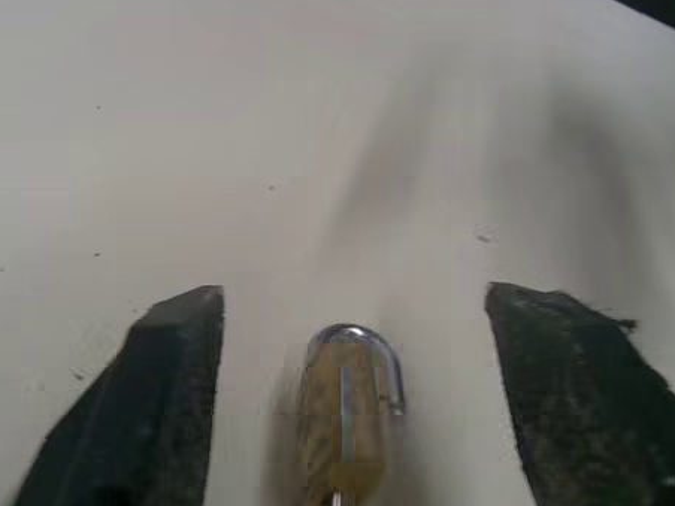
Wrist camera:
Input: What's the z-distance of pixel (x=350, y=139) from the camera, in metres? Number only.
Output: 0.190
Input: please estimate depth for pixel (x=671, y=167)
Report lengths in metres. Number only.
Output: 0.280
Input: i need the depth for pixel (x=375, y=209)
Report lengths in metres. Number only.
Output: 0.170
Input: Between pixel (x=441, y=199) and pixel (x=375, y=209), what's the distance, in metres? Number only.
Output: 0.028
